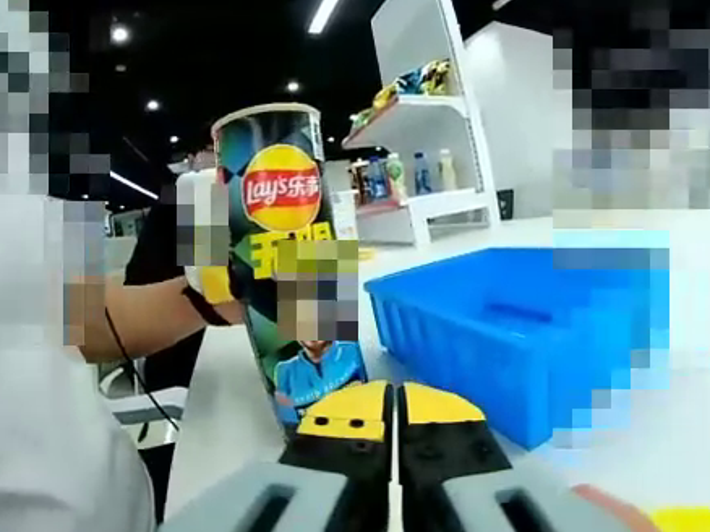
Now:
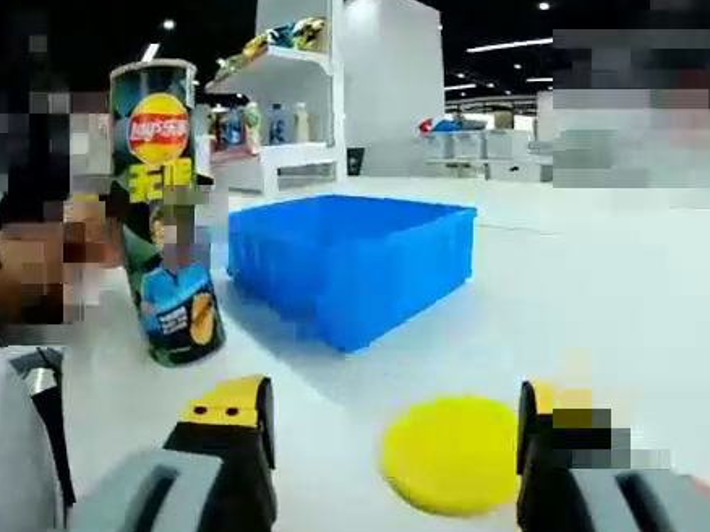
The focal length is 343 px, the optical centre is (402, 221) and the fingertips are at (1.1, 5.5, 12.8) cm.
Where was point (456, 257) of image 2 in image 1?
[646, 317]
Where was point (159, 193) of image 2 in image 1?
[291, 267]
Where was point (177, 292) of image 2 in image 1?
[320, 383]
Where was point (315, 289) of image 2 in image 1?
[493, 374]
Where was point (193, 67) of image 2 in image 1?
[317, 112]
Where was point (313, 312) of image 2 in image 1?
[489, 400]
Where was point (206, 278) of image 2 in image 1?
[357, 361]
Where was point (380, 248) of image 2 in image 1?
[567, 325]
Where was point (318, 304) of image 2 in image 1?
[496, 393]
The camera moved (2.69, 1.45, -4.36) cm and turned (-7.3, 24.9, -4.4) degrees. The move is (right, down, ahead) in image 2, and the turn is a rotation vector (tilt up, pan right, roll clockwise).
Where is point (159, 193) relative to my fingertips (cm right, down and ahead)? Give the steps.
Match in image 1: (291, 267)
Lens distortion: too large to triangulate
Depth ≈ 16.9 cm
Right of the camera ≈ -14.7 cm
Down from the camera ≈ -1.7 cm
From the fingertips = (right, down, depth) − fingertips = (-14.7, -1.7, 16.9) − (1.1, 5.5, 12.8) = (-15.8, -7.2, 4.1) cm
Between the fingers? no
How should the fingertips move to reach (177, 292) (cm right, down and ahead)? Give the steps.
Match in image 1: (320, 383)
Lens distortion: significant, but it mostly cancels in the depth
Without the rotation = (320, 383) rotated by (7.3, -24.9, 4.4) degrees = (128, 349)
Disparity in y = 349 − 292 = 57 px
Pixels from centre = 349 − 221 = 128 px
Depth = (focal length × move down − pixels from centre × move ahead) ÷ disparity = (343 × 1.45 − 128 × (-4.36)) ÷ 57 = (497.35 − (-558.08)) ÷ 57 = 1055.43 ÷ 57 = 18.5 cm
Right of the camera ≈ -14.6 cm
Down from the camera ≈ 4.7 cm
From the fingertips = (right, down, depth) − fingertips = (-14.6, 4.7, 18.5) − (1.1, 5.5, 12.8) = (-15.7, -0.8, 5.7) cm
Between the fingers? no
